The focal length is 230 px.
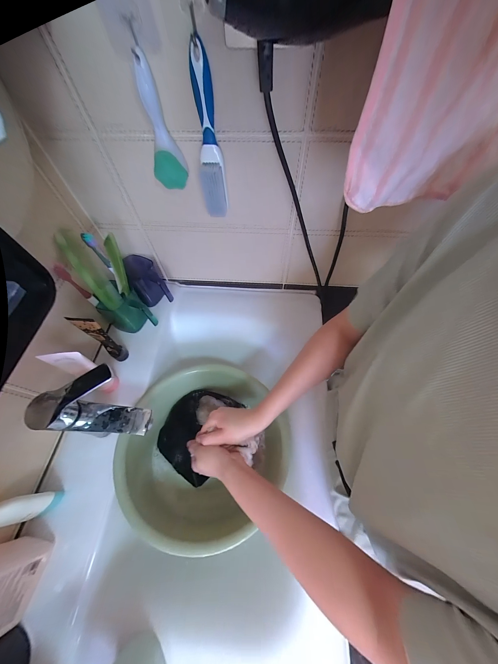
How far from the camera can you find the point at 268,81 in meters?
0.24

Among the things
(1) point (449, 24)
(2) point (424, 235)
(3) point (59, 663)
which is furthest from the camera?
(3) point (59, 663)

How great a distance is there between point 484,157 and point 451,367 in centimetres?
19.6

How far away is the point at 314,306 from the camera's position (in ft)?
1.90

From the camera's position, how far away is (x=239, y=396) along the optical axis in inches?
21.72

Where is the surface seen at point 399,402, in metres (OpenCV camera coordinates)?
(0.141, 0.066, 0.215)

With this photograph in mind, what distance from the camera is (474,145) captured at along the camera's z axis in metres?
0.20

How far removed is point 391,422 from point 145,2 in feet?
1.60

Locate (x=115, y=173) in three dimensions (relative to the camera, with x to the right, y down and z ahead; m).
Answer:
(-0.222, -0.262, 0.382)

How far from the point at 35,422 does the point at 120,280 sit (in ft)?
0.87

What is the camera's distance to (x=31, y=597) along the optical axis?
0.34 meters

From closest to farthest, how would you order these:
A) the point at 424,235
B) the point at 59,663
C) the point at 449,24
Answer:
1. the point at 449,24
2. the point at 424,235
3. the point at 59,663

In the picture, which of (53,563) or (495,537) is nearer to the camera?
(495,537)

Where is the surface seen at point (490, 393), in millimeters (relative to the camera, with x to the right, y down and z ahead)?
(161, 41, 153)

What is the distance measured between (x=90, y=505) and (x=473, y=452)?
0.54m

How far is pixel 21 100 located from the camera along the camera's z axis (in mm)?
309

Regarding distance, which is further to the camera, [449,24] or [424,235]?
[424,235]

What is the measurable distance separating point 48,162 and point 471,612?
0.69 m

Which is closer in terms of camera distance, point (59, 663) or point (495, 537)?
point (495, 537)

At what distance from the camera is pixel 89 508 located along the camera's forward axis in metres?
0.40

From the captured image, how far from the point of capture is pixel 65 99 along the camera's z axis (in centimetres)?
30.6

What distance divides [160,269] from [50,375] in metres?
0.31

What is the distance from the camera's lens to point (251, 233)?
456mm
